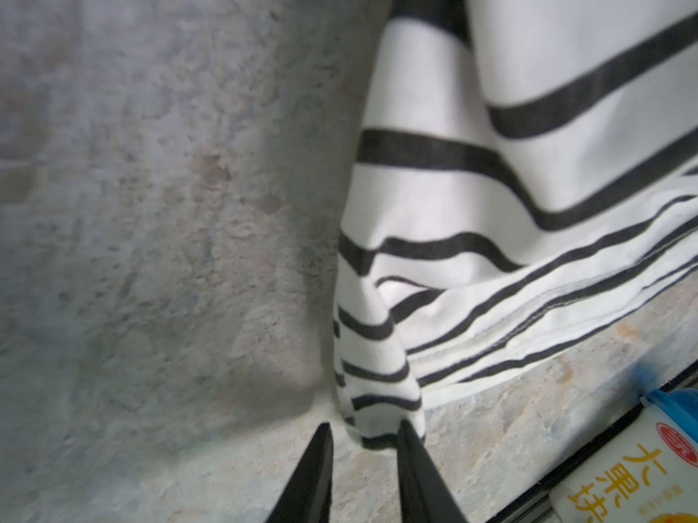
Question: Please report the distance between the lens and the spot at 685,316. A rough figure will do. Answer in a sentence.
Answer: The distance from the camera to the spot at 685,316 comes out to 173 millimetres.

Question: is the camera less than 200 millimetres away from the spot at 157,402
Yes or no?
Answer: yes

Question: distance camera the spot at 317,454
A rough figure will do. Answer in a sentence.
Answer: The estimated depth of the spot at 317,454 from the camera is 77 millimetres.

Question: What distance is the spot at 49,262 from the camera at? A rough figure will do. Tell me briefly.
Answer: The spot at 49,262 sits 65 millimetres from the camera.

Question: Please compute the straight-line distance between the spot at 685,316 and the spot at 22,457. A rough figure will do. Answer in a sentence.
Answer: Taking depth into account, the spot at 685,316 and the spot at 22,457 are 312 millimetres apart.

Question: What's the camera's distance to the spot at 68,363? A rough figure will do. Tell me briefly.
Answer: The depth of the spot at 68,363 is 74 millimetres.

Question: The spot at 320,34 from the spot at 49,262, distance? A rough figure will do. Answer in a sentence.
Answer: The Euclidean distance from the spot at 320,34 to the spot at 49,262 measures 72 millimetres.

